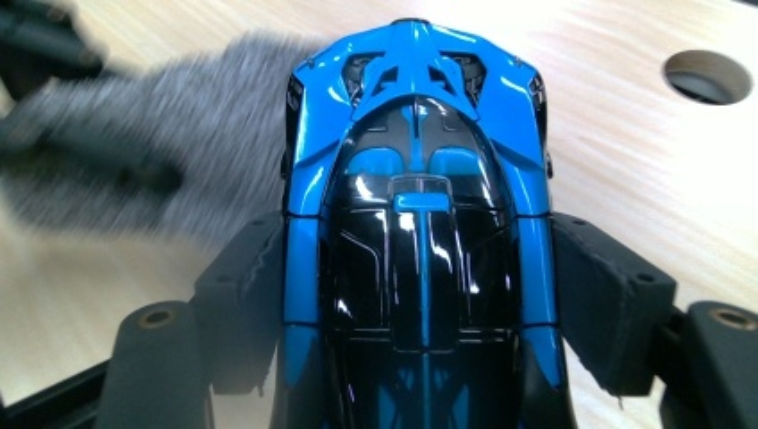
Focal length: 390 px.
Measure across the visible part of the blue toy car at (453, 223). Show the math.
True size: about 5.3 cm
Edges: (286, 225), (547, 222)
Size in pixels = sqrt((547 - 286)^2 + (225 - 222)^2) = 261 px
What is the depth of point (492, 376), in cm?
7.1
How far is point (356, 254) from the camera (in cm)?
7.5
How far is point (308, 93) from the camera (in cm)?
8.9
